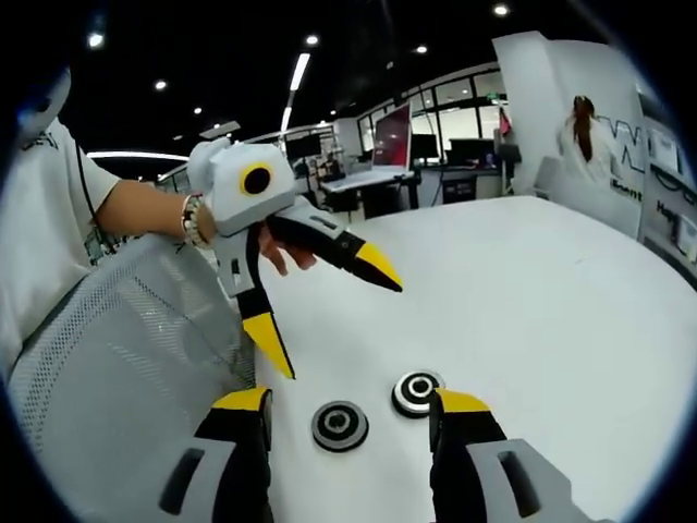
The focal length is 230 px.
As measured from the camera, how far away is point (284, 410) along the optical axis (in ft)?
0.586

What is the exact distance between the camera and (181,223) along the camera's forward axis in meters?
0.200

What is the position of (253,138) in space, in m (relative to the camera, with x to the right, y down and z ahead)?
(-2.356, -3.312, 4.464)

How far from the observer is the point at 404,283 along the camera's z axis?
1.073ft

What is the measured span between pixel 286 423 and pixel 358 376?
0.081 m

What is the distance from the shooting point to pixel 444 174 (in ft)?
6.003

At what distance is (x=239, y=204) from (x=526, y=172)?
2479 millimetres

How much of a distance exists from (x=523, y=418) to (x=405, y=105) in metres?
0.794

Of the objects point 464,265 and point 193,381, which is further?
point 464,265

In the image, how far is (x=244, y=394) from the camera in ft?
0.295

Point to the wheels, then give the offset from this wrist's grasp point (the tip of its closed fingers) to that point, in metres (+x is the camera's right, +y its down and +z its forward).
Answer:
[340, 425], offset (-0.012, 0.050, 0.022)

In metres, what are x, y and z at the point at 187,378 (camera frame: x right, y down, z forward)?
(-0.163, 0.102, 0.172)

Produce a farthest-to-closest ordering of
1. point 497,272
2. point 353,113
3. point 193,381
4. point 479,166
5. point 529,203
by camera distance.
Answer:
point 353,113
point 479,166
point 529,203
point 497,272
point 193,381

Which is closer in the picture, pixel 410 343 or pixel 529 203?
pixel 410 343

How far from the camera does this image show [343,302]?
31.0 centimetres

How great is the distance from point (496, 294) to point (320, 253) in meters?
0.239

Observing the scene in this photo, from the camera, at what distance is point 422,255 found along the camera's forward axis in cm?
39.7

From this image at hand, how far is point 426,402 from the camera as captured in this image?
0.502 feet
